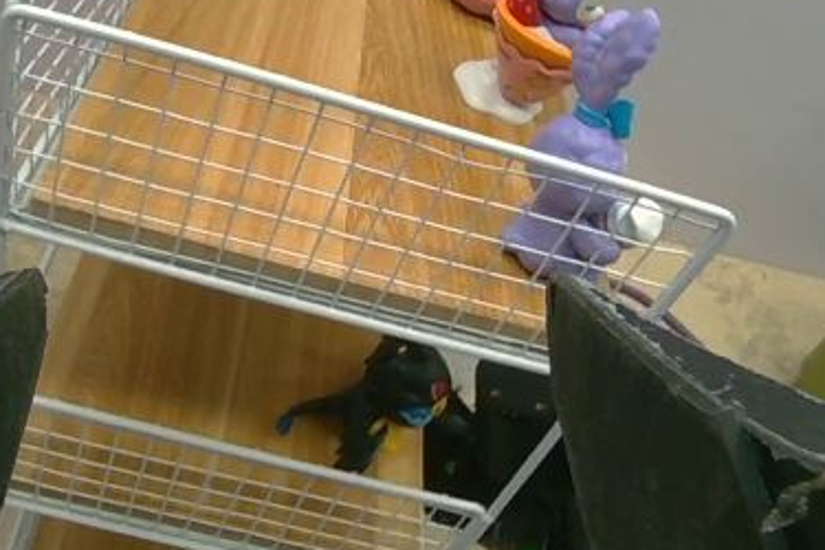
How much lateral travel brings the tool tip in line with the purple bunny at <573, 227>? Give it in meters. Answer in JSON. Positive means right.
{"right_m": 0.080}
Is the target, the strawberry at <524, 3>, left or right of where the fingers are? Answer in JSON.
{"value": "right"}
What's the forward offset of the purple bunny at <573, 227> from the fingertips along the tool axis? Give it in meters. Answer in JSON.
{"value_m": 0.076}
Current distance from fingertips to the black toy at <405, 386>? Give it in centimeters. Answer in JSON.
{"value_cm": 25.0}
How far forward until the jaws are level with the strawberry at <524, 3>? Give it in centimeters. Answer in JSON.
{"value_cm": 17.2}
